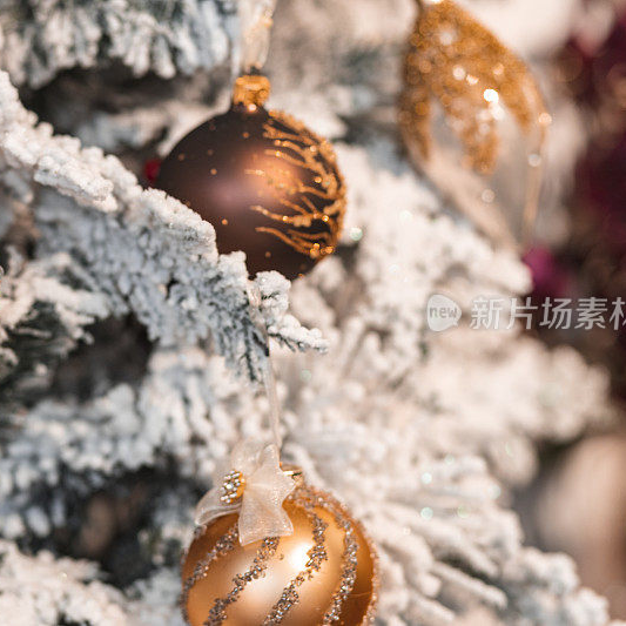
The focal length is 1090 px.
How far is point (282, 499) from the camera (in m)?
0.463
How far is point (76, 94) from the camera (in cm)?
57.0
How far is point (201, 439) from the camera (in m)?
0.553
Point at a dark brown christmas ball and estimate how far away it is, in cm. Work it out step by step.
Location: (261, 182)
Edge pixels: (204, 123), (324, 255)
Size in pixels = √((324 − 204)² + (255 − 123)²) = 178 px
True size ≈ 7.8 cm
Distance from the camera = focal length × true size ÷ size in pixels = 1090 × 7.8 ÷ 178 = 47.8 cm
